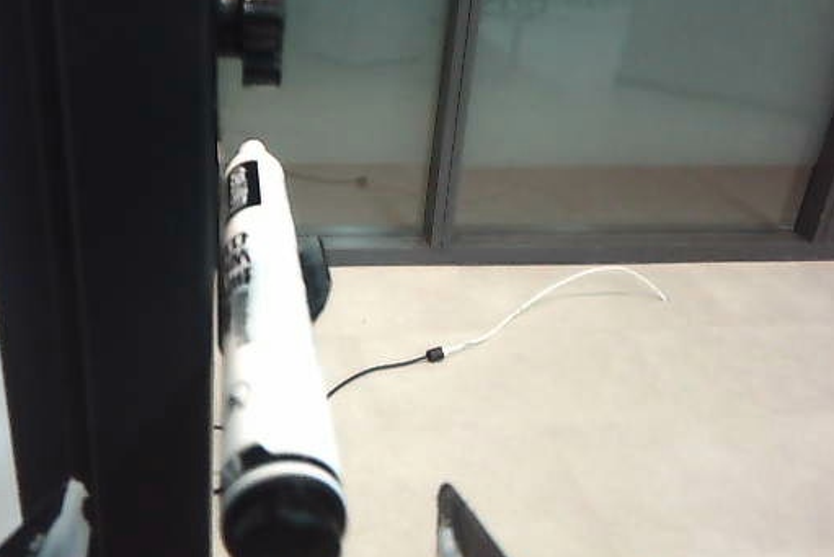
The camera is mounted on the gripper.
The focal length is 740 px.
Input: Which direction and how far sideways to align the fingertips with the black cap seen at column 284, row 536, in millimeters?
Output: right: 4
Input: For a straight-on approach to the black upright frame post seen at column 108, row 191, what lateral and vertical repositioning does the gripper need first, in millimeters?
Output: left: 25; up: 25
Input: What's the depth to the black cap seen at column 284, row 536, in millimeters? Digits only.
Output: 85
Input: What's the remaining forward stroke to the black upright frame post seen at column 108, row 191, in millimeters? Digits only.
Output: 34
